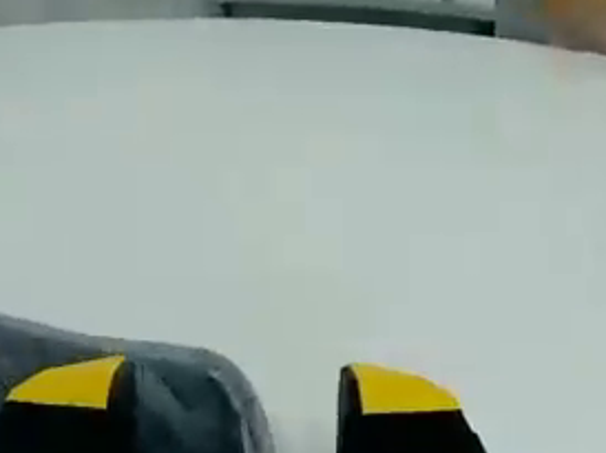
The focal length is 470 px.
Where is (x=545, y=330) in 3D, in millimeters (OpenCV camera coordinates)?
(102, 46, 174)

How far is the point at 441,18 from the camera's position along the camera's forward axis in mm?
2205

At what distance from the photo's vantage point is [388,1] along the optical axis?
6.179 ft

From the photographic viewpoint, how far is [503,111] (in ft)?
1.346

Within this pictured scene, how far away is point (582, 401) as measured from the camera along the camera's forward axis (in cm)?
14.2

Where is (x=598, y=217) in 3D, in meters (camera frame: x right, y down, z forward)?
(0.186, 0.002, 0.252)

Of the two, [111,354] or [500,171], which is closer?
[111,354]

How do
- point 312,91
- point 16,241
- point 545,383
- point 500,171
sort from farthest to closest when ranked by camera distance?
point 312,91, point 500,171, point 16,241, point 545,383

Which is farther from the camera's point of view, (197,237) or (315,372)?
(197,237)

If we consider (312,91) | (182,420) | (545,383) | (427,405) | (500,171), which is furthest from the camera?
(312,91)

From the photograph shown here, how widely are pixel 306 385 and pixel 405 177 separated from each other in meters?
0.167

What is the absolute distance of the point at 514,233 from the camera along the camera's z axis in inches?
9.26

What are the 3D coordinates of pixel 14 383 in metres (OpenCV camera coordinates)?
(-0.090, 0.056, 0.126)

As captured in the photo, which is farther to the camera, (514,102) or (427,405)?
(514,102)

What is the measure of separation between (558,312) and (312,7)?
2.276 m

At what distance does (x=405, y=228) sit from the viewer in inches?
9.24

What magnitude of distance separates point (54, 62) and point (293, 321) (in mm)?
491

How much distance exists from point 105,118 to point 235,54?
244 millimetres

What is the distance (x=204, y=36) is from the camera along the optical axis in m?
0.633

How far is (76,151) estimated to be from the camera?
282mm

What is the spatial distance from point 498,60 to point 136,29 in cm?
57.2

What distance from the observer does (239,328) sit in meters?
0.169

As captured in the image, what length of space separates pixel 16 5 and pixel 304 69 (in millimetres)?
2528
